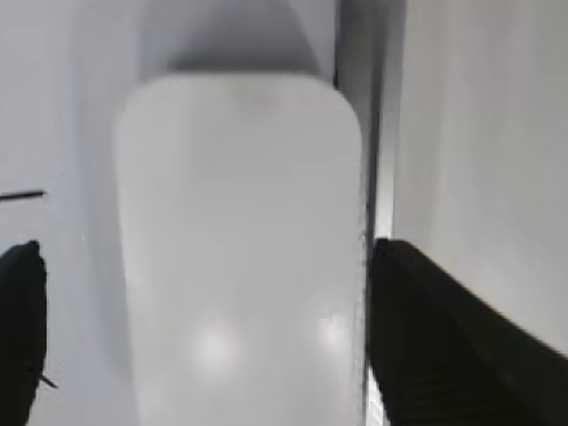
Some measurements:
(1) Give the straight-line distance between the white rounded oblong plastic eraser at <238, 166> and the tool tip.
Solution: 39 mm.
